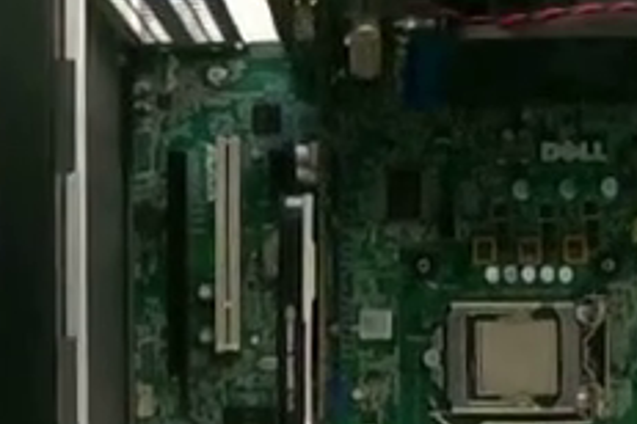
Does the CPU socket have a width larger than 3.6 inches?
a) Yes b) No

b)

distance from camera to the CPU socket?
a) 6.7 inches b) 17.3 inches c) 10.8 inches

b)

